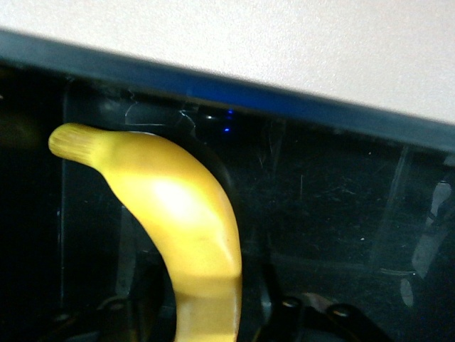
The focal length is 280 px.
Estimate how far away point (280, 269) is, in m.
0.164
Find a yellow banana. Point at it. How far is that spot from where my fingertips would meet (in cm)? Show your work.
Where the fingertips would meet: at (212, 278), depth ≈ 16.4 cm
Yellow banana: at (170, 206), depth ≈ 11.2 cm
Ahead = object depth − fingertip depth = 11.2 − 16.4 = -5.2 cm
Right of the fingertips ≈ -1.4 cm
Down from the fingertips ≈ -4.9 cm
Straight-line distance = √(ahead² + right² + down²) = √((-5.2)² + (-1.4)² + (-4.9)²) = 7.3 cm
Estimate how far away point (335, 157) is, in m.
0.143
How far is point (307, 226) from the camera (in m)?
0.155
